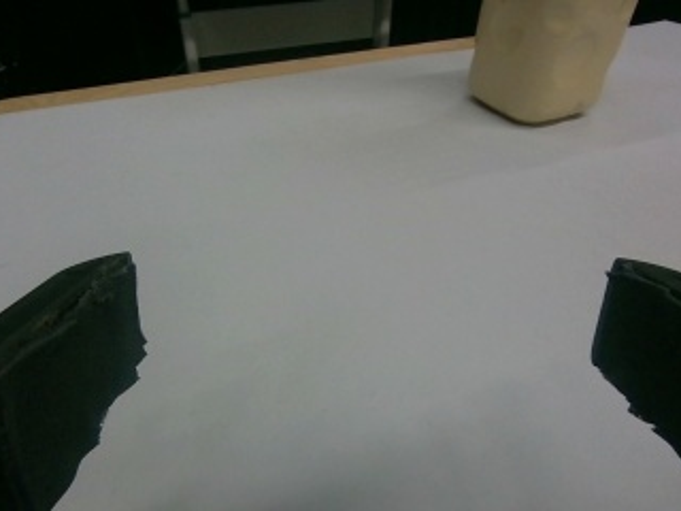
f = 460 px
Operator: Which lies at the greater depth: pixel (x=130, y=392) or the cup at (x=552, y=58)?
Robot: The cup at (x=552, y=58)
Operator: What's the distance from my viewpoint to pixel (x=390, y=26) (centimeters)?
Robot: 180 cm
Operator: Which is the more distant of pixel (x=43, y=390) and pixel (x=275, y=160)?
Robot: Pixel (x=275, y=160)
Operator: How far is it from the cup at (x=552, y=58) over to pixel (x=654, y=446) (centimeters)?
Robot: 26 cm
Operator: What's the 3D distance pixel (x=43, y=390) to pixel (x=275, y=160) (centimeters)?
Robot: 26 cm
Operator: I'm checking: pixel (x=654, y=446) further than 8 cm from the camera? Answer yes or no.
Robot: Yes
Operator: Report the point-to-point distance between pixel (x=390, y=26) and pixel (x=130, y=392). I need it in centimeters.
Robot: 190 cm
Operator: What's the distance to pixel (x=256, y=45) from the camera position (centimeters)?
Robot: 168 cm
